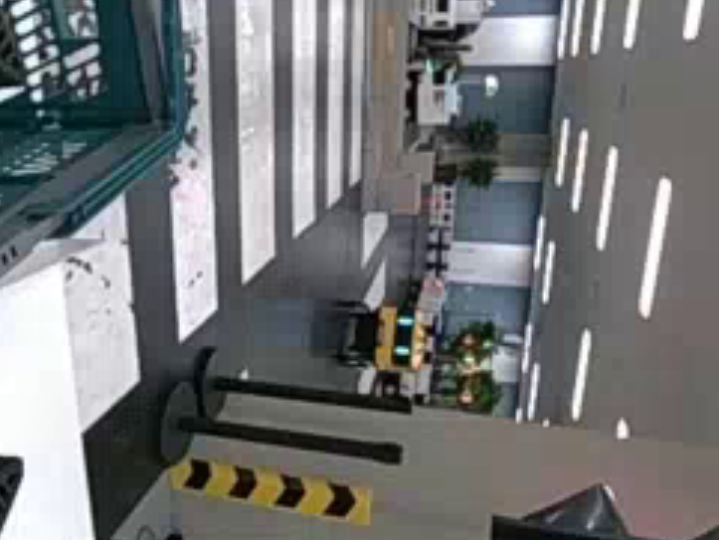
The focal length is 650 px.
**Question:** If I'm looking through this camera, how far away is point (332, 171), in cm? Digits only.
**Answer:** 502.3

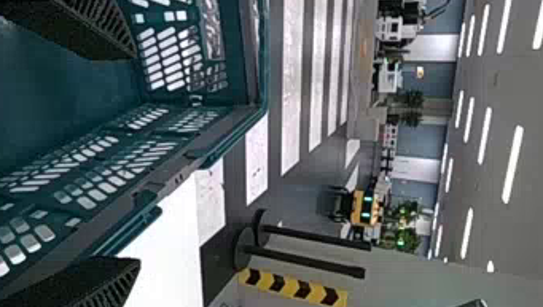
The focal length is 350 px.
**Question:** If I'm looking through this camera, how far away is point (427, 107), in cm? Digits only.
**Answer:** 1329.5

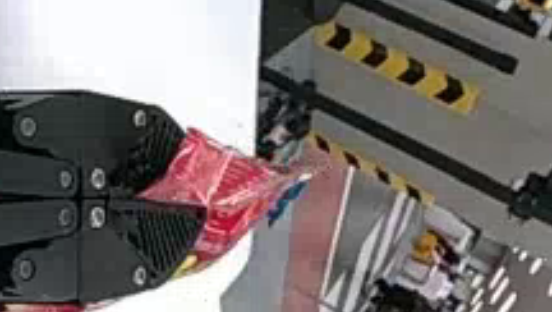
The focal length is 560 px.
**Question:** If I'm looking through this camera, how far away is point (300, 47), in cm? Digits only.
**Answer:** 255.2

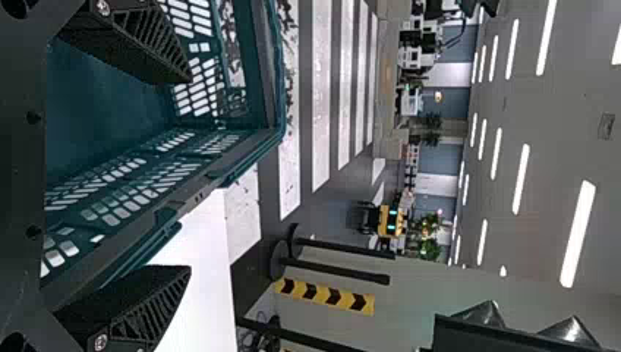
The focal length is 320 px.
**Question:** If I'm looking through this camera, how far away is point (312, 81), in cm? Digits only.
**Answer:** 291.7

